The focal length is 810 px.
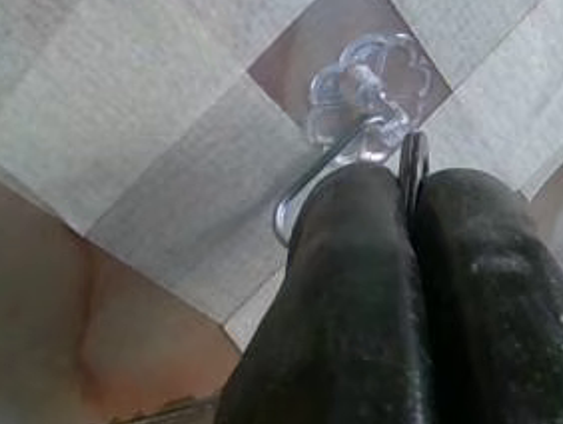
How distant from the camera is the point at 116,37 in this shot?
0.10 metres

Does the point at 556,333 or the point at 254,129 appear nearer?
the point at 556,333

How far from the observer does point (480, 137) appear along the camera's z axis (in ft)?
0.46

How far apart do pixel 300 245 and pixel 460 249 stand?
0.78 inches

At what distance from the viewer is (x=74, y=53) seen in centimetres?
9.9

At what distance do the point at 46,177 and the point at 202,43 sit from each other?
0.089 ft

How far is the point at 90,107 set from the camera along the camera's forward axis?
10.5 cm

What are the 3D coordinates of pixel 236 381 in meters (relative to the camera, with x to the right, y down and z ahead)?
(-0.004, 0.014, 0.067)

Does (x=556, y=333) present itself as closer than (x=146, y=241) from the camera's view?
Yes

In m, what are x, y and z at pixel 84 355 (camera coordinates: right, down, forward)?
(-0.031, 0.022, 0.130)

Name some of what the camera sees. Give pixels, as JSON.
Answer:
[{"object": "clear plastic hook", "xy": [366, 99]}]

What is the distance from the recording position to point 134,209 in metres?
0.12

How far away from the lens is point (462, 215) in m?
0.09

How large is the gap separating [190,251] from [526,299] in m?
0.07

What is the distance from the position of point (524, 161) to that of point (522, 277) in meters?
0.09

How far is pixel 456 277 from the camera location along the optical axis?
7.3cm

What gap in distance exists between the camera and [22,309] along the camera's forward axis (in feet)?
0.39
